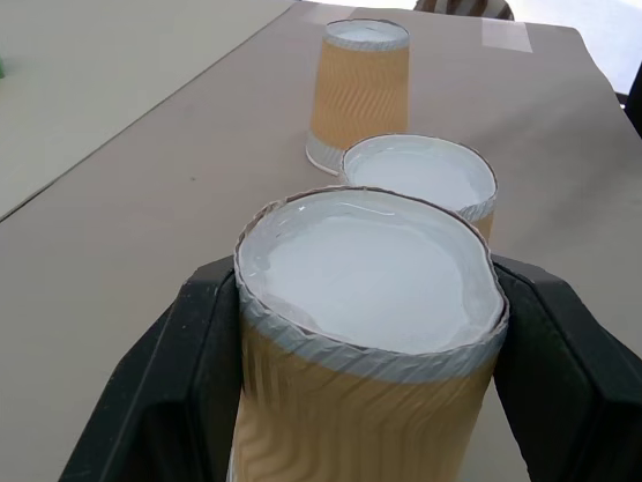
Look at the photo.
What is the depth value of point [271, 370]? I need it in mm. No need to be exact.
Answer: ~77 mm.
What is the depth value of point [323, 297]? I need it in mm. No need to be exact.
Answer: ~82 mm.
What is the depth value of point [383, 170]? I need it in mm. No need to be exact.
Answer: ~157 mm.
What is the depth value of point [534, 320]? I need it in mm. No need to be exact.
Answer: ~74 mm.
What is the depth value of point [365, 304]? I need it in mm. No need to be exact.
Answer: ~82 mm.
